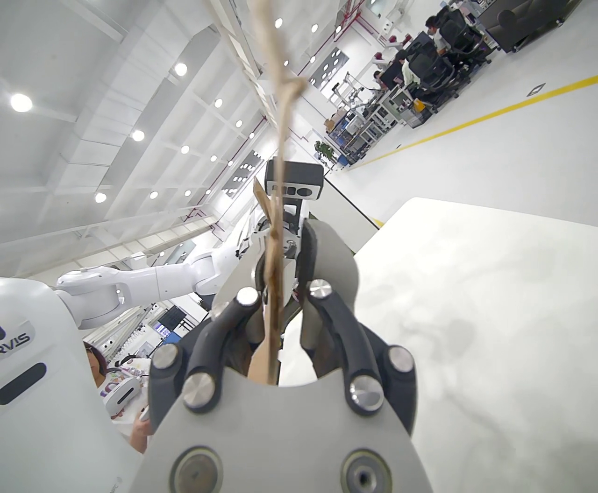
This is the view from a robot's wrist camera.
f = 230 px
> Distance, point (73, 178) to point (71, 203), in m?
approximately 0.62 m
> When you look at this photo, can you tell me which of the two, point (137, 420) or point (71, 203), is positioned farther away from the camera that took it?
point (71, 203)
> Which of point (169, 230) and point (73, 178) is the camera farther from?
point (169, 230)
> Find the difference in distance from the camera, point (199, 200) versus point (491, 252). Answer in m.
approximately 6.79 m
> Compute the norm of the vector from point (206, 157) to point (199, 200). Answer in m.
approximately 1.38 m
